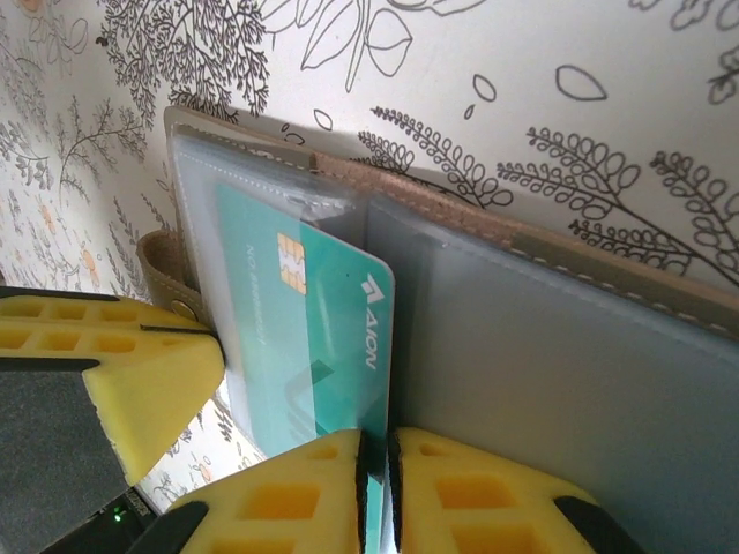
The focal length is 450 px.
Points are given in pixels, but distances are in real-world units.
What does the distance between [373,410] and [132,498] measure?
0.353 m

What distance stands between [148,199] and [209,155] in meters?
0.066

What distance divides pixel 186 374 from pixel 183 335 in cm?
1.2

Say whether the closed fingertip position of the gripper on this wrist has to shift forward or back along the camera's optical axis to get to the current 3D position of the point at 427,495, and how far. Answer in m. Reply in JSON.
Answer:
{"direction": "back", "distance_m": 0.029}

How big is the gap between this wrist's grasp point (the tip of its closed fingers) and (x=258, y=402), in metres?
0.050

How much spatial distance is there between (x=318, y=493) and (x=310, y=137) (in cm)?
6.5

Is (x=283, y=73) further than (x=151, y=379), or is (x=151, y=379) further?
(x=151, y=379)

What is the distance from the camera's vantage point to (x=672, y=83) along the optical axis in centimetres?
5.0

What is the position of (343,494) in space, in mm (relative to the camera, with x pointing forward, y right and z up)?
(66, -4, -32)

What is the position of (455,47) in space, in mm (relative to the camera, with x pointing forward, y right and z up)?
(65, 12, 33)

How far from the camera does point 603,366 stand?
0.194 ft

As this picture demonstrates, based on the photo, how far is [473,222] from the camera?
0.228 ft

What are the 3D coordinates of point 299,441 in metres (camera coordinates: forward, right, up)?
(0.116, -0.019, -0.043)

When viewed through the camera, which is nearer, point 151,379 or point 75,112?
point 151,379

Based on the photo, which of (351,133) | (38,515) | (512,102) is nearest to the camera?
(512,102)

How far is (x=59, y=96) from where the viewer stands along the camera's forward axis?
181 mm

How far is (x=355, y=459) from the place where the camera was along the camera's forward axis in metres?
0.077

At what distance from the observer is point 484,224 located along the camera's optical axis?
2.69 inches

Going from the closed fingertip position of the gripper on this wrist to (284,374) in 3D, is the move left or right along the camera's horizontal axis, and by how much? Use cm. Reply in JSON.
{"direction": "left", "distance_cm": 2.3}

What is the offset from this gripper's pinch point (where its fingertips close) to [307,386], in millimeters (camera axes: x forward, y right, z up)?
(10, -16, 11)

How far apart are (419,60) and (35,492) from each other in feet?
0.411

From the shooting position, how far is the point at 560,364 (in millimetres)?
63

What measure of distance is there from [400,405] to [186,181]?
7.6 cm

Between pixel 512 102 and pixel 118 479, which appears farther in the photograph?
pixel 118 479

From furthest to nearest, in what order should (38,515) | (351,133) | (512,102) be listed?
(38,515) → (351,133) → (512,102)

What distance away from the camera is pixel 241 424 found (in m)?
0.149

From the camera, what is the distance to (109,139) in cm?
16.0
